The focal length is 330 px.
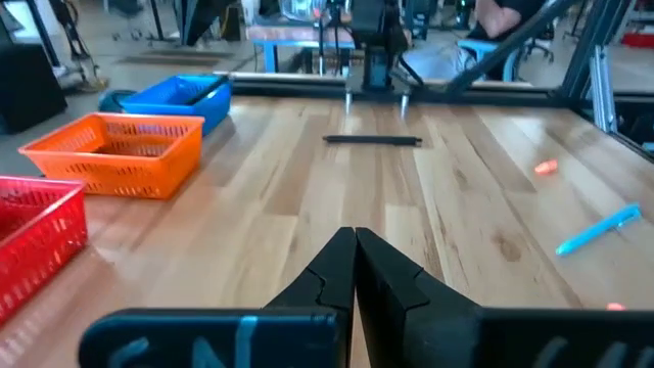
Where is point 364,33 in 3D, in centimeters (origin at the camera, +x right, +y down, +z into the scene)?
(6.2, -27.0, 58.0)

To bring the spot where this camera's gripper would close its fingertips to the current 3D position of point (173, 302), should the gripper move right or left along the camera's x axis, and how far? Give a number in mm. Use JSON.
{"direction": "left", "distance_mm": 126}

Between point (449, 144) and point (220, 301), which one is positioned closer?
point (220, 301)

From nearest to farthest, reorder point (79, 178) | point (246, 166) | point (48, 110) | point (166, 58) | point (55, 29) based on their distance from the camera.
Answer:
point (79, 178) → point (246, 166) → point (48, 110) → point (55, 29) → point (166, 58)

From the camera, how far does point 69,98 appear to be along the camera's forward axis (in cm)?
313.6

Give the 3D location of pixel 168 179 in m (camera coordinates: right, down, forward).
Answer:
(-0.169, -0.008, 0.346)

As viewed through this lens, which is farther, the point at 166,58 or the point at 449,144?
the point at 166,58

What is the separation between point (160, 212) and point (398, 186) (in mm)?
258

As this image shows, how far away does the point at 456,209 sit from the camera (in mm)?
347

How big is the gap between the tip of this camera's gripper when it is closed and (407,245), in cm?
20.2

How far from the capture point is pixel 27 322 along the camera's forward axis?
0.228 meters

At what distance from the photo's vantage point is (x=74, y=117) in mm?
2746

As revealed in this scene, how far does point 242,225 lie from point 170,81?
0.369m

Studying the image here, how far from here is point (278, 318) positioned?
35 mm

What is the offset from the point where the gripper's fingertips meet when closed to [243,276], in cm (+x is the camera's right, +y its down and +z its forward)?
(-7.9, 5.3, 15.7)

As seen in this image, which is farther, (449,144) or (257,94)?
(257,94)

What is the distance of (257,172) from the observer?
409 millimetres

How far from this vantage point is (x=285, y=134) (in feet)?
1.668

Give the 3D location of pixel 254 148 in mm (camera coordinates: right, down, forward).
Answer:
(-104, -54, 466)

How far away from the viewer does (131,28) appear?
4.917 metres

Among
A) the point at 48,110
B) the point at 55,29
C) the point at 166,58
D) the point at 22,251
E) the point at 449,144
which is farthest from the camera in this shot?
the point at 166,58

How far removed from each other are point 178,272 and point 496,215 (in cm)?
30.6

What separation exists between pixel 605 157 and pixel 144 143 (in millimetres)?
621

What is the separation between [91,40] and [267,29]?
15.922 feet

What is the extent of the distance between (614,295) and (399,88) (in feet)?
1.564

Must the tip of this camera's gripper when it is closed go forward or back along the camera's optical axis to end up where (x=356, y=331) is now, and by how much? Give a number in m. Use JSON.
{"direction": "forward", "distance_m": 0.117}

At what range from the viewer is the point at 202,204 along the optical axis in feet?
1.146
